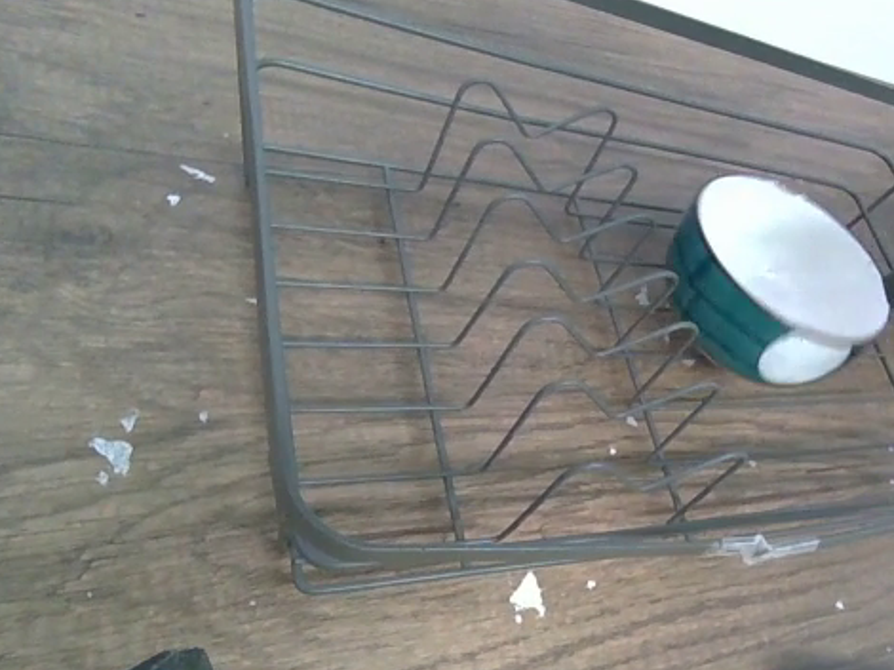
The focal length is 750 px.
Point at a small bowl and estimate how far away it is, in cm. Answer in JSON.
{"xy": [782, 290], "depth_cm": 34.3}
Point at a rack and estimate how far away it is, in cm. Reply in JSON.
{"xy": [495, 398], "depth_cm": 34.7}
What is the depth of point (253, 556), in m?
0.267
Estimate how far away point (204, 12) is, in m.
0.375
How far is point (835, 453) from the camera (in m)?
0.438
